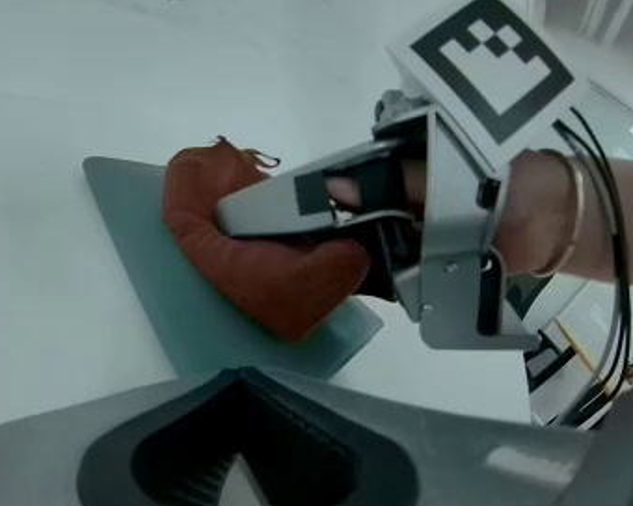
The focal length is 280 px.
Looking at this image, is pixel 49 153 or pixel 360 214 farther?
pixel 49 153

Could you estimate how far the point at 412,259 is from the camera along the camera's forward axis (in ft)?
0.49

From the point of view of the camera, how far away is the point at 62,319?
0.09m

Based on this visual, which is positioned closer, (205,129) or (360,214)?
(360,214)

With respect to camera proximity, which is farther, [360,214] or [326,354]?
[326,354]

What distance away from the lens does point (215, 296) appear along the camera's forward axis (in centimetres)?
14.4

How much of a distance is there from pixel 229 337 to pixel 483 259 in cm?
12.7

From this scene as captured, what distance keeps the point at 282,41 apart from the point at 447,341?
490 millimetres

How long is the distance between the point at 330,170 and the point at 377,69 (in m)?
0.68

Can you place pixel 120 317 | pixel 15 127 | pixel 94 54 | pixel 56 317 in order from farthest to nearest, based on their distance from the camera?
pixel 94 54 > pixel 15 127 > pixel 120 317 > pixel 56 317

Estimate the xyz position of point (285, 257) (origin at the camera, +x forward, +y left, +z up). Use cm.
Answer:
(13.8, 1.5, -0.2)

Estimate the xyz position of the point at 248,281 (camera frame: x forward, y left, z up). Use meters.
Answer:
(0.138, 0.034, -0.015)

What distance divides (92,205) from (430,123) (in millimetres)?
199

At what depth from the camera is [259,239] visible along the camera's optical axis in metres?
0.15

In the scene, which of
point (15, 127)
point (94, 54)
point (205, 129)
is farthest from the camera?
point (205, 129)

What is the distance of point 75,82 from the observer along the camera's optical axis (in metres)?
0.22

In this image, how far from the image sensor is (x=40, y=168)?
0.14 metres

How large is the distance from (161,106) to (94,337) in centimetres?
36.0

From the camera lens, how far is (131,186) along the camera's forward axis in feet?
0.53

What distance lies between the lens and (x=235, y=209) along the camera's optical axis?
0.473 ft

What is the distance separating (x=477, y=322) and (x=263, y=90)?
475 millimetres

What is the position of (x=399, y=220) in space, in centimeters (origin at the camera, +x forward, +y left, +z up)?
(13.6, -4.0, 1.5)

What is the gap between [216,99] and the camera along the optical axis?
0.39 meters
